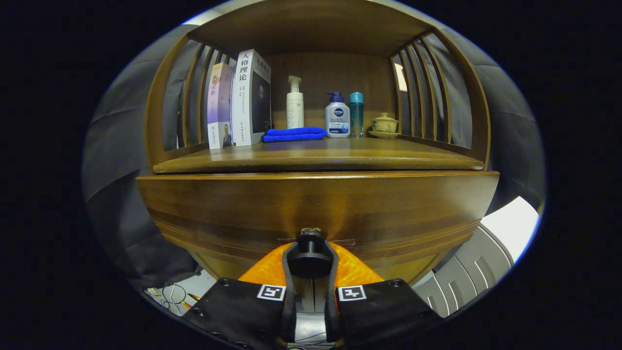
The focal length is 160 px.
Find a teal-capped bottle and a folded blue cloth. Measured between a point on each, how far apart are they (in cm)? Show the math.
Teal-capped bottle: pixel (357, 114), depth ≈ 36.1 cm
Folded blue cloth: pixel (294, 134), depth ≈ 32.2 cm
Difference in the image plane ≈ 17.2 cm
Depth difference = 36.1 - 32.2 = 3.9 cm
Total distance = sqrt(difference in the image plane^2 + depth difference^2) = sqrt(17.2^2 + 3.9^2) = 17.6 cm
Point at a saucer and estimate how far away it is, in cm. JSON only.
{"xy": [384, 135], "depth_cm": 37.8}
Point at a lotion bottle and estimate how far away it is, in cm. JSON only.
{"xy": [337, 116], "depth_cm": 35.2}
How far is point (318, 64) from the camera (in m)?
0.386
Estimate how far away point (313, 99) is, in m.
0.434
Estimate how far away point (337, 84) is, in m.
0.413
